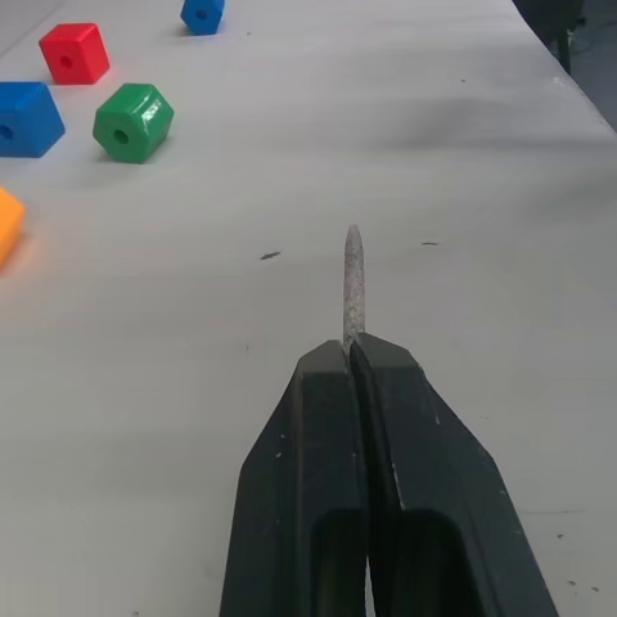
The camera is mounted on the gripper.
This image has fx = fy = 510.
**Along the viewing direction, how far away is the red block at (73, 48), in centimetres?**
Looks like 32 cm.

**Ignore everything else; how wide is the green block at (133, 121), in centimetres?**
Looks like 4 cm.

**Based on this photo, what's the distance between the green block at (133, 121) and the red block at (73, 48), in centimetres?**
I'd say 13 cm.

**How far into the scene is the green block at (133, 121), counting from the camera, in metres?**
0.24 m.

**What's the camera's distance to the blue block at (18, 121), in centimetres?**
26 cm, roughly.

